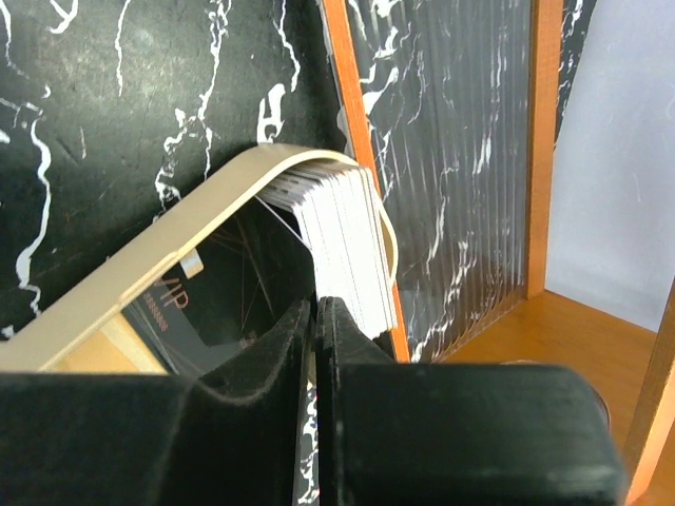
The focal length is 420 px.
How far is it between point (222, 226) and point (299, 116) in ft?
0.223

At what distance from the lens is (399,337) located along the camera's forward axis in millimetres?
266

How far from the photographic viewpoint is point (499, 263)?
36.6 cm

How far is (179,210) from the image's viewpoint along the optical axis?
6.48 inches

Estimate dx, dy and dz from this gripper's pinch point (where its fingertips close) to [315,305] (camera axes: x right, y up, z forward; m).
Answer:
(0.000, -0.002, 0.010)

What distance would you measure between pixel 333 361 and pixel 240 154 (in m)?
0.122

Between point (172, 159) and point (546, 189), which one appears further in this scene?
point (546, 189)

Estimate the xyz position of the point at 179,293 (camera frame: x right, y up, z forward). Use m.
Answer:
(-0.065, -0.015, 0.170)

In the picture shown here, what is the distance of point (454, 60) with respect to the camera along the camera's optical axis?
0.832ft

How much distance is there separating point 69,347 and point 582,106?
1.371ft

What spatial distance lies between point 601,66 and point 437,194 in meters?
0.204

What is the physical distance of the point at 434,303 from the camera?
0.327 meters

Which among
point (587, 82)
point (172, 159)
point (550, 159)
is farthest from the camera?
point (587, 82)

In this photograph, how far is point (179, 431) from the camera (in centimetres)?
3.2

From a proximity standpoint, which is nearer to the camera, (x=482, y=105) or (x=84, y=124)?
(x=84, y=124)

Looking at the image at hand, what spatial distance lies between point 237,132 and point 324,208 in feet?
0.209

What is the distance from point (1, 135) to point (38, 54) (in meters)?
0.029

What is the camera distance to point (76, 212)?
156mm

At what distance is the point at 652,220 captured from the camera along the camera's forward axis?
35.9cm

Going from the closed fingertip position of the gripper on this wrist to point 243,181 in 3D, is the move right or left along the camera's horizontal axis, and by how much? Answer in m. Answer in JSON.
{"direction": "left", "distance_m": 0.028}

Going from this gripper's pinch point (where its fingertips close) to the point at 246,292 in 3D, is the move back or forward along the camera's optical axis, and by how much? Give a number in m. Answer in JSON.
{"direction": "forward", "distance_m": 0.044}

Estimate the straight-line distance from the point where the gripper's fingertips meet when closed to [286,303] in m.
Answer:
0.037

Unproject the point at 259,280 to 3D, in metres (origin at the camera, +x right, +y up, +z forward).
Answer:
(-0.037, -0.011, 0.196)

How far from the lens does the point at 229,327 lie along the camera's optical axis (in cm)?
19.2

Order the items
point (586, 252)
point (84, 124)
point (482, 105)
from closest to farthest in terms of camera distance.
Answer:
point (84, 124) → point (482, 105) → point (586, 252)

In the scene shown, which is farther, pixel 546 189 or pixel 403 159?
pixel 546 189

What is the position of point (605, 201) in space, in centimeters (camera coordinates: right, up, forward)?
(24.8, 5.1, 38.1)
